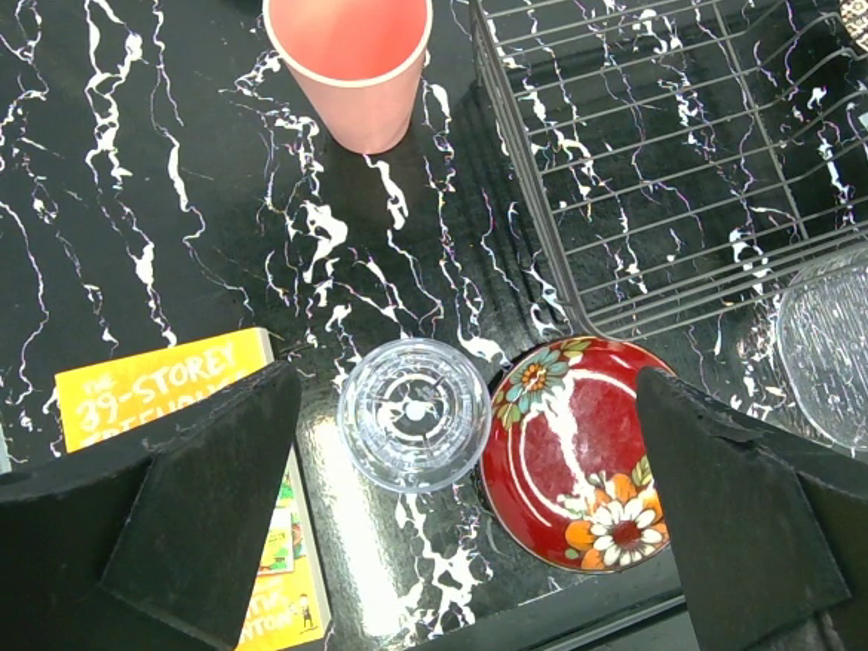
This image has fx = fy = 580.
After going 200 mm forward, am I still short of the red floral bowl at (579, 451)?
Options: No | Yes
No
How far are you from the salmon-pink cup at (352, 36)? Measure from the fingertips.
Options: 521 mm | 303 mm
303 mm
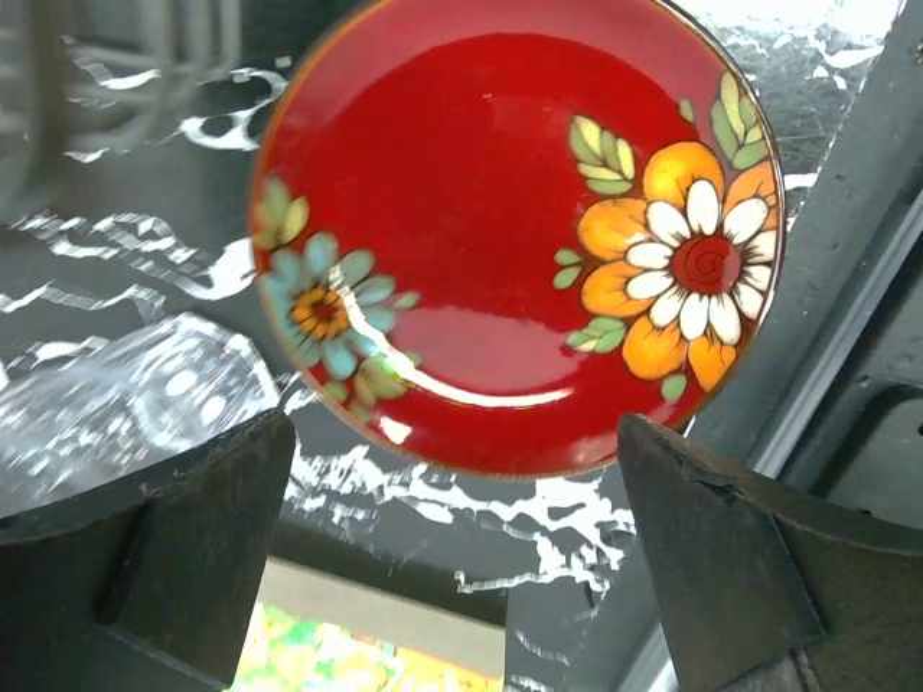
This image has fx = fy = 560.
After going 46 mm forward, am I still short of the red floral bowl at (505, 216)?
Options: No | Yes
Yes
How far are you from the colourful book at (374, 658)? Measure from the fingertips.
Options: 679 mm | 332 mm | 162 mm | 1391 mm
162 mm
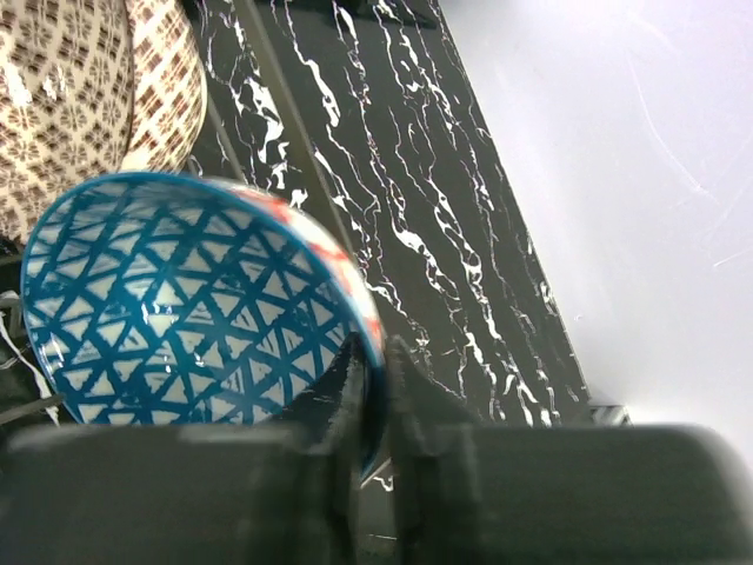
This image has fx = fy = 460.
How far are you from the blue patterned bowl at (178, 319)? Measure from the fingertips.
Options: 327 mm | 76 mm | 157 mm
76 mm
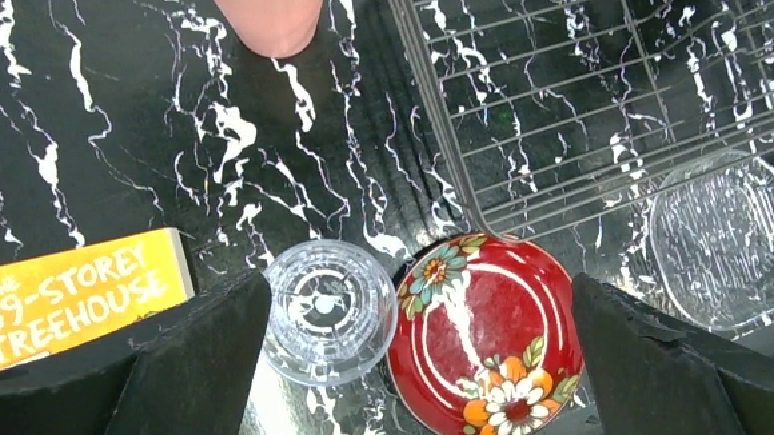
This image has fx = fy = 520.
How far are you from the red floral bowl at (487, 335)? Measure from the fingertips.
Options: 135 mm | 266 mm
266 mm
